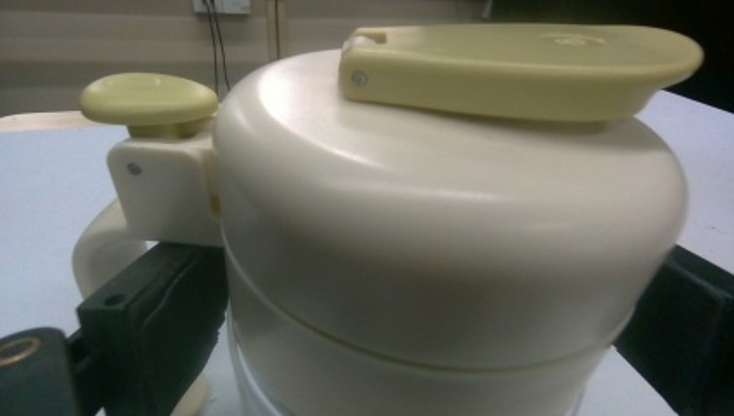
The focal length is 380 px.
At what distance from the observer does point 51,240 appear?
0.190 meters

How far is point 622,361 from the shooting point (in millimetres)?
161

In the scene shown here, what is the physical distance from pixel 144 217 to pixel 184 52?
4.476ft

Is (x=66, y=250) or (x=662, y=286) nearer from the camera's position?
(x=662, y=286)

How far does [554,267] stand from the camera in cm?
4.0

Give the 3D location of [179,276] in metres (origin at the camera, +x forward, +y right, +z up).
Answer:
(0.064, -0.032, -0.012)

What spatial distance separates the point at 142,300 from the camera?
0.186 ft

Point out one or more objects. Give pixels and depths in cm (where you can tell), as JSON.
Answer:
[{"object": "jug", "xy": [449, 234], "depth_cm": 4.0}, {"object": "round push button", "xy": [148, 97]}]

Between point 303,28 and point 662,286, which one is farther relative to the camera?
point 303,28

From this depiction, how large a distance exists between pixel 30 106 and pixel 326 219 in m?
1.505

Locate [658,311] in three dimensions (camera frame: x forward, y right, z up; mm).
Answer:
(67, 52, -18)

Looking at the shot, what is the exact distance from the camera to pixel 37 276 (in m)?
0.171

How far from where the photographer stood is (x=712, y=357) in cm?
5.8

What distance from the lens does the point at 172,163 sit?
6.0cm

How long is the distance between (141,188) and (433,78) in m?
0.051

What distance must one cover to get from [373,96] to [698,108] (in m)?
0.599

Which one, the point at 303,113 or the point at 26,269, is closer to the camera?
the point at 303,113

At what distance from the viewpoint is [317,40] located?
137.8 cm
